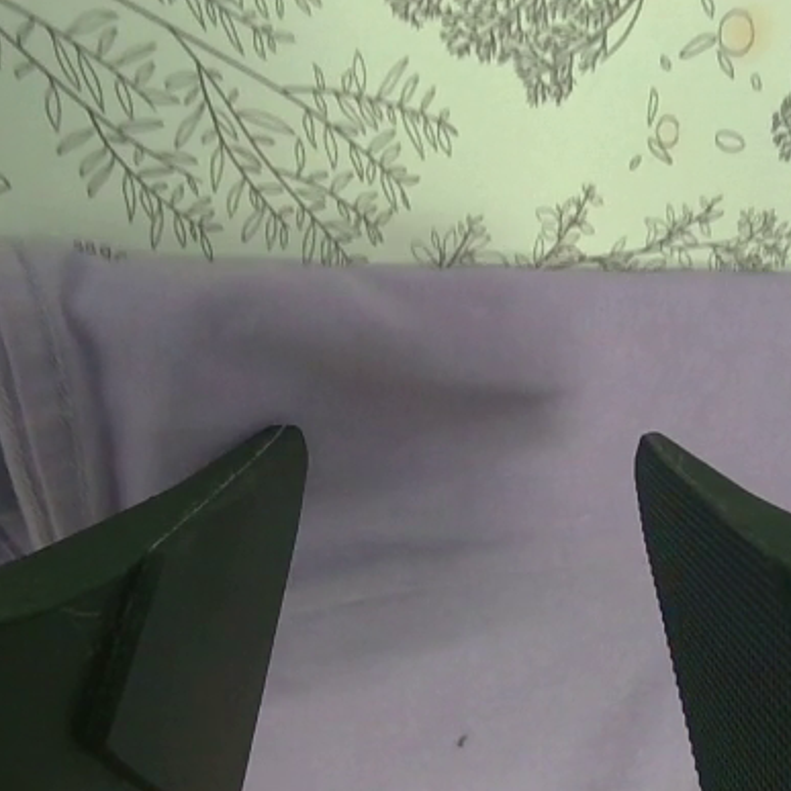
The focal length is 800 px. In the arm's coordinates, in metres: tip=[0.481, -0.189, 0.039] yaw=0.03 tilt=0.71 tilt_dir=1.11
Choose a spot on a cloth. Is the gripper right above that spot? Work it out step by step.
Cloth: pixel (471, 677)
Where the gripper would land: (432, 420)
Offset right in the picture ≈ 0.009 m
Offset up in the picture ≈ -0.064 m
Picture right, in the arm's axes = (cos(yaw), sin(yaw)) = (cos(0.03), sin(0.03)) = (1.000, 0.030)
Picture up, in the arm's axes = (-sin(yaw), cos(yaw)) = (-0.030, 1.000)
Move = offset right × picture right + offset up × picture up = 0.009 × (1.000, 0.030) + (-0.064) × (-0.030, 1.000) = (0.011, -0.064) m
Goal = tip + move = (0.481, -0.189) + (0.011, -0.064) = (0.492, -0.253) m
Distance to move = √(0.011² + (-0.064)²) = 0.065 m
Lined up (within 0.02 m)? 0.065 ≥ 0.02, so no
